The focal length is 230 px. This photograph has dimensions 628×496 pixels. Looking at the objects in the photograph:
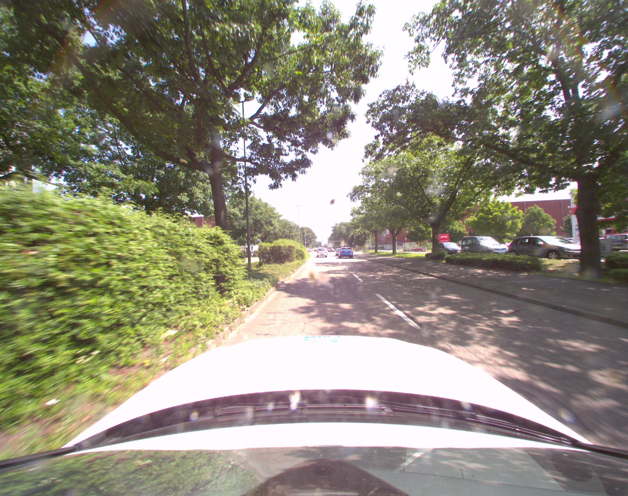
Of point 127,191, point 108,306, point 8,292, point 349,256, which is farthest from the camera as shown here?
point 349,256

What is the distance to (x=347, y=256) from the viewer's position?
3159 cm

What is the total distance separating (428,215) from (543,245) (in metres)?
7.63

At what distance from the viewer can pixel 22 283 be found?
204 centimetres

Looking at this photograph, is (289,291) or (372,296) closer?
(372,296)

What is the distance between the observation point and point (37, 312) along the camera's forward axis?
6.93 ft

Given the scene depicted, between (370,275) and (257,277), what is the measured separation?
21.2 ft

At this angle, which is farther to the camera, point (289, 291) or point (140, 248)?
point (289, 291)

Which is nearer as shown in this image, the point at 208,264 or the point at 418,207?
the point at 208,264

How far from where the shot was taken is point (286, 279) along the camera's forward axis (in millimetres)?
11026

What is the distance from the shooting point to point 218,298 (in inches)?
211

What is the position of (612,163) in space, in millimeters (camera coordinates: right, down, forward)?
(10271, -2858, 8208)

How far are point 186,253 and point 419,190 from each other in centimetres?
1655

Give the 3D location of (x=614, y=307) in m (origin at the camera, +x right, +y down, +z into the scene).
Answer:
(6.09, 1.24, 4.84)

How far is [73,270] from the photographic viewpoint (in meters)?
2.30

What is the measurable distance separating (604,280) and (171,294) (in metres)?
12.6

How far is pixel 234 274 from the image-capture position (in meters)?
6.19

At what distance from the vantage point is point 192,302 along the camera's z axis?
436 centimetres

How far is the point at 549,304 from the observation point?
18.2ft

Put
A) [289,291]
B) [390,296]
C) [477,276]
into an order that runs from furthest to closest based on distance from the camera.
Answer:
[477,276] → [289,291] → [390,296]

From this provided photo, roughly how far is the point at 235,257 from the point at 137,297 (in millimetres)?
3436

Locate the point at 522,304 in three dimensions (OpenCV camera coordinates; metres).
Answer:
(5.15, 1.43, 5.92)

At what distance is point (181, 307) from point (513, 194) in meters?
24.5
